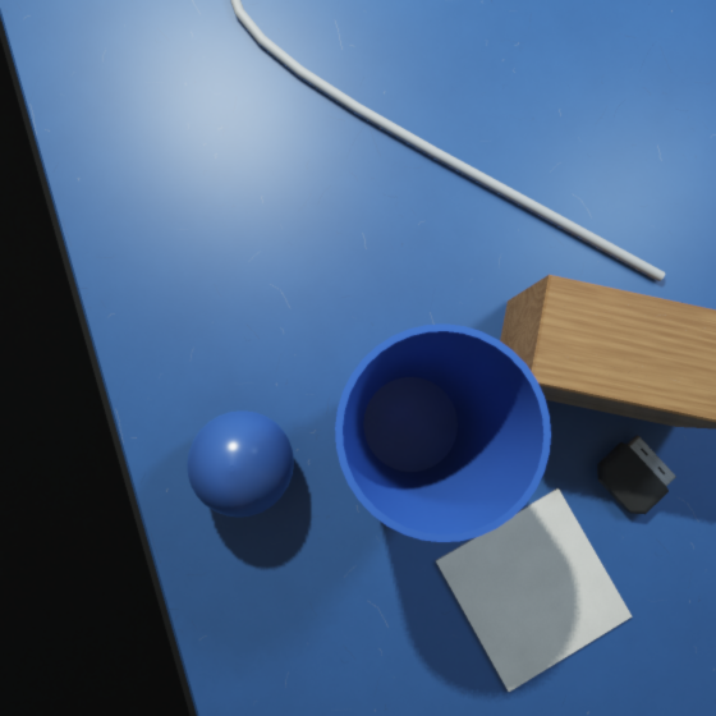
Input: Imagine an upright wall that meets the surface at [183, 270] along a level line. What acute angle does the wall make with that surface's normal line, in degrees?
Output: 0 deg
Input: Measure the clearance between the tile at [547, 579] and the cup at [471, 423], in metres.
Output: 0.045 metres
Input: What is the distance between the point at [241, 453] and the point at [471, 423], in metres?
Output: 0.126 metres
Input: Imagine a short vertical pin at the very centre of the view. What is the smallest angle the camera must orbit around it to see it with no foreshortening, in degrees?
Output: 85 deg
